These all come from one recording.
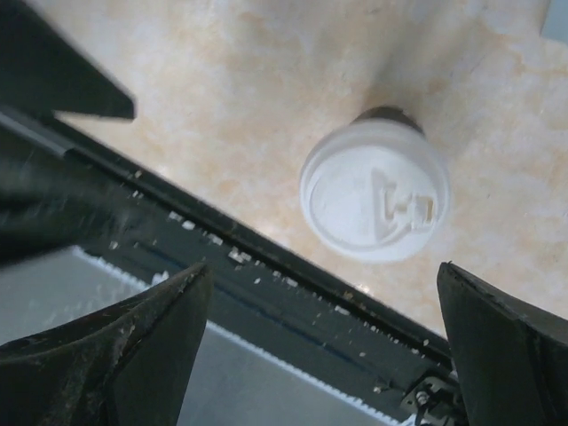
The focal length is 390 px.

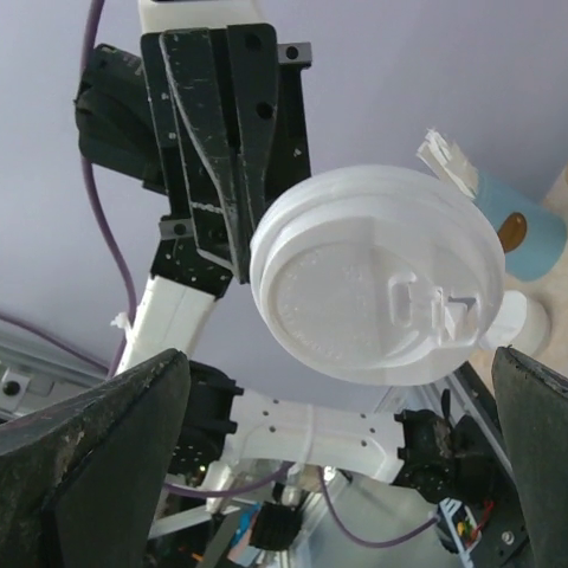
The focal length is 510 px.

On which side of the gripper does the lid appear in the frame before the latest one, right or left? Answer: right
